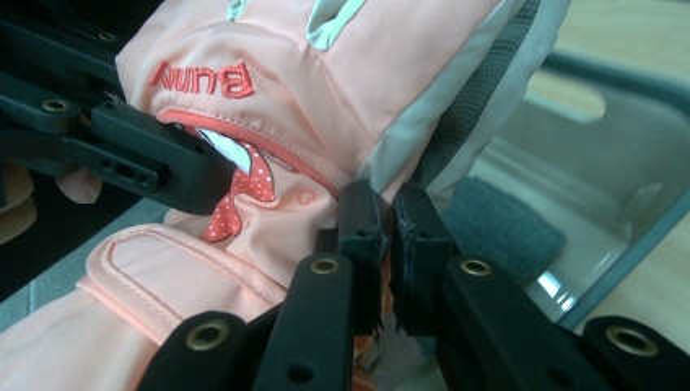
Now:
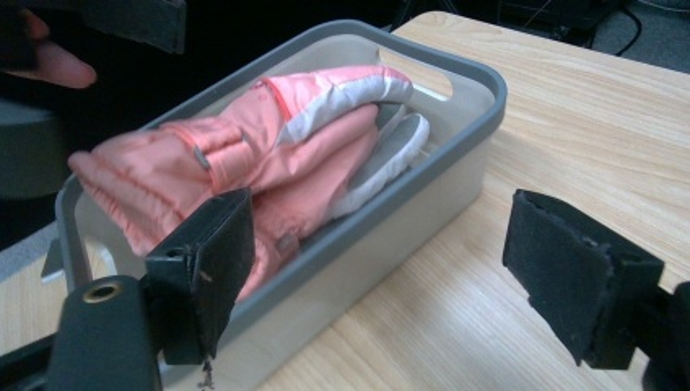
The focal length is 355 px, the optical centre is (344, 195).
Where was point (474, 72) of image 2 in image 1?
[657, 92]
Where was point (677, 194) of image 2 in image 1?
out of view
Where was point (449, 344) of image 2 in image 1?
out of view
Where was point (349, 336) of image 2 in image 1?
out of view
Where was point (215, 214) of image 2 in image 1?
on the gripper
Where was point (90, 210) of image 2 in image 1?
hidden
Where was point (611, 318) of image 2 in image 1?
on the gripper
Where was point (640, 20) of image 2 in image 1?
out of view
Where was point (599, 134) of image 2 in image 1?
out of view
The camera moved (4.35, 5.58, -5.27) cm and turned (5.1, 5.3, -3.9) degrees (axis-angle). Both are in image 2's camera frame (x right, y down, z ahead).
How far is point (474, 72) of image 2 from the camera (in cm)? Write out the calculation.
Match in image 1: (657, 92)
Lens distortion: small
Without the rotation = (657, 92) rotated by (-5.1, -5.3, 3.9) degrees = (603, 150)
Parallax in x = 603 - 474 = 129 px
Pixels from centre = 603 - 344 = 259 px
Depth = (focal length * move right - pixels from centre * move ahead) / parallax = (355 * 4.35 - 259 * (-5.27)) / 129 = (1544.25 - (-1364.93)) / 129 = 2909.18 / 129 = 22.6 cm
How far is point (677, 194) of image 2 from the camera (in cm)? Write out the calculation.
Match in image 1: out of view, so can't triangulate
Estimated depth: about 23.2 cm
